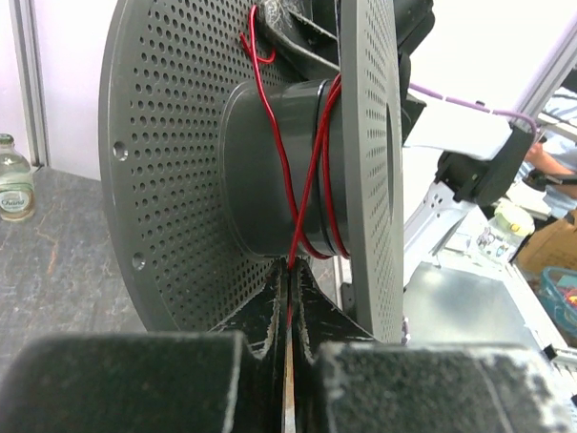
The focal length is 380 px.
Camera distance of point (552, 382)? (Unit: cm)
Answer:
~3.1 centimetres
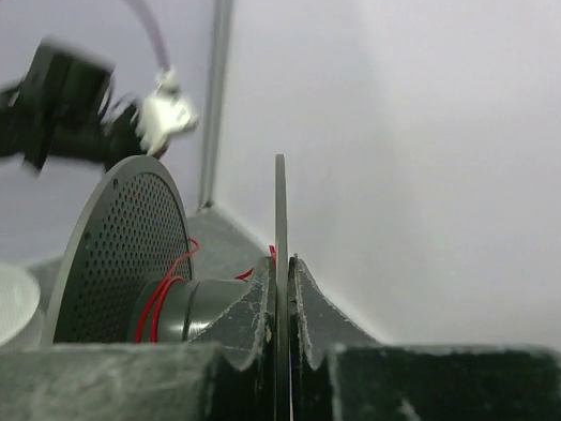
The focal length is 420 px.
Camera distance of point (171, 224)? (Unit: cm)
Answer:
~22.5 centimetres
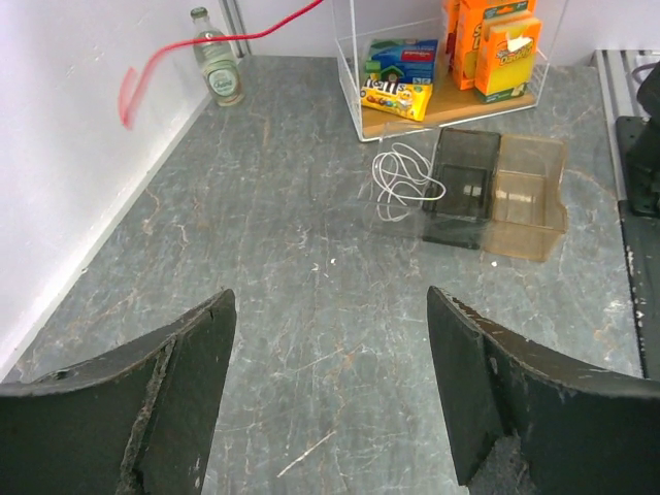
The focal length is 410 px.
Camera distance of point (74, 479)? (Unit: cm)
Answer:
~6.2 centimetres
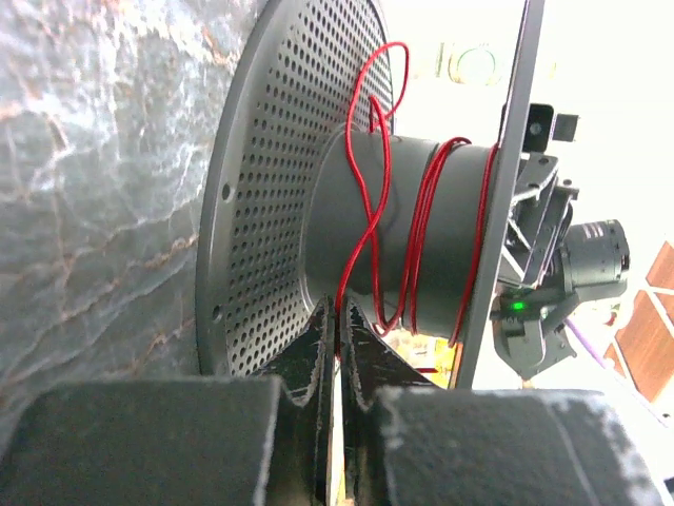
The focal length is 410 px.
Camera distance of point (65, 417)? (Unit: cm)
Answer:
~3.2 centimetres
